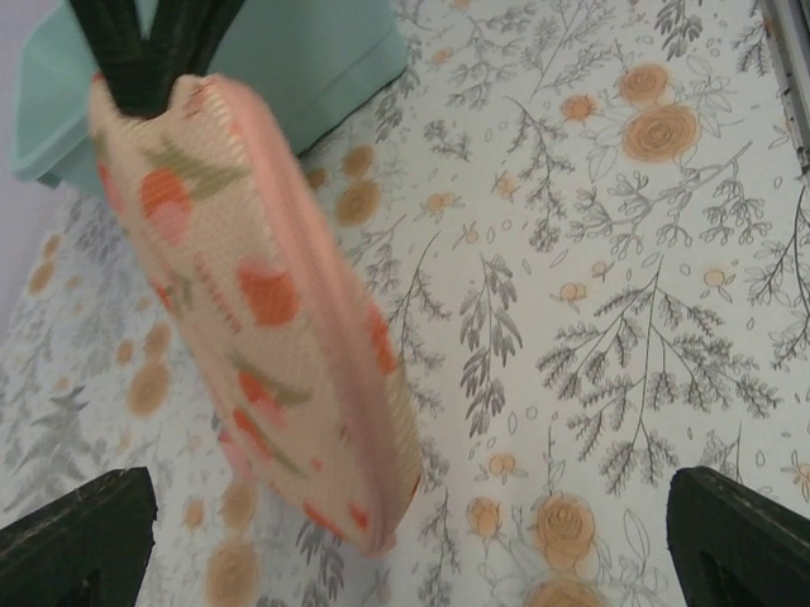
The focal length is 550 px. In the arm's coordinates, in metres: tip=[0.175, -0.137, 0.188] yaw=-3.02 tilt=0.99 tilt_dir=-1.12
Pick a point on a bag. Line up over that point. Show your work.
Bag: pixel (280, 323)
Going straight down, the gripper lands at: (603, 547)
Error right in the picture ~ -0.042 m
Error up in the picture ~ 0.046 m
Picture right, in the arm's axes = (cos(yaw), sin(yaw)) = (cos(-3.02), sin(-3.02)) = (-0.993, -0.121)
Picture up, in the arm's axes = (-sin(yaw), cos(yaw)) = (0.121, -0.993)
Move = error right * picture right + error up * picture up = -0.042 * (-0.993, -0.121) + 0.046 * (0.121, -0.993) = (0.047, -0.041) m
New position = tip + move = (0.175, -0.137) + (0.047, -0.041) = (0.222, -0.178) m
Length of the move = sqrt(0.047**2 + (-0.041)**2) = 0.062 m
Lined up before the move (within 0.02 m)? 0.062 >= 0.02, so no
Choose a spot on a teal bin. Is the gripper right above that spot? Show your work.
Teal bin: pixel (313, 51)
Going straight down, the gripper lands at: (603, 547)
Error right in the picture ~ -0.128 m
Error up in the picture ~ 0.317 m
Picture right, in the arm's axes = (cos(yaw), sin(yaw)) = (cos(-3.02), sin(-3.02)) = (-0.993, -0.121)
Picture up, in the arm's axes = (-sin(yaw), cos(yaw)) = (0.121, -0.993)
Move = error right * picture right + error up * picture up = -0.128 * (-0.993, -0.121) + 0.317 * (0.121, -0.993) = (0.165, -0.299) m
New position = tip + move = (0.175, -0.137) + (0.165, -0.299) = (0.340, -0.436) m
Length of the move = sqrt(0.165**2 + (-0.299)**2) = 0.342 m
Lined up (within 0.02 m)? 0.342 >= 0.02, so no
